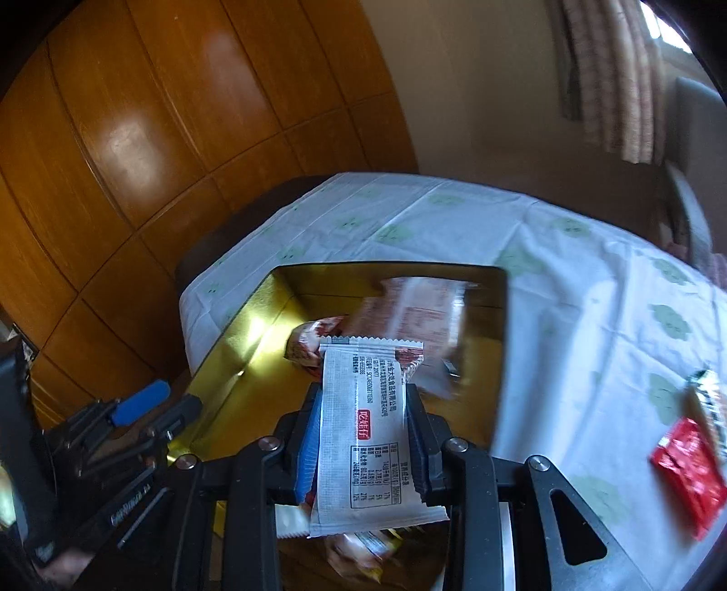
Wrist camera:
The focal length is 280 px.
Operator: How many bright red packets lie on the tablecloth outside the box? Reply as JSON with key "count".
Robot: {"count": 1}
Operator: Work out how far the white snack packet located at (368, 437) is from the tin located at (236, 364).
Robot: about 25.2 cm
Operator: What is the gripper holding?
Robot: It is holding a white packet with printed text and a small red label.
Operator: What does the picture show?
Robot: A black gripper is at work over a gold-coloured box of packets on a cloth-covered table, with a wood-panelled wall behind.
